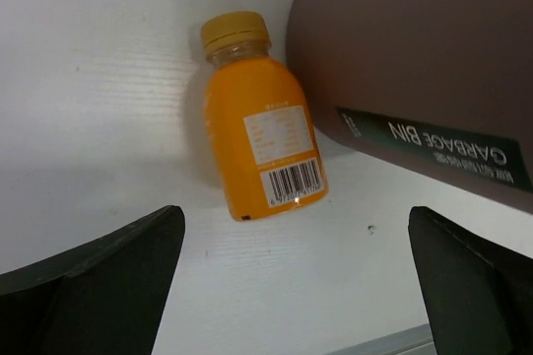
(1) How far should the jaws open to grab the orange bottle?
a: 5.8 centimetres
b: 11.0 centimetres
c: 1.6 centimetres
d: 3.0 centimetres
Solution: a
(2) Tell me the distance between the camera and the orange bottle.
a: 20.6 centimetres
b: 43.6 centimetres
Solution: a
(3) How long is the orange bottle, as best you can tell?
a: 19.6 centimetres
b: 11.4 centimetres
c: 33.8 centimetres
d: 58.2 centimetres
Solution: b
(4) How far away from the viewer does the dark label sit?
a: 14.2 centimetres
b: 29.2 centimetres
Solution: a
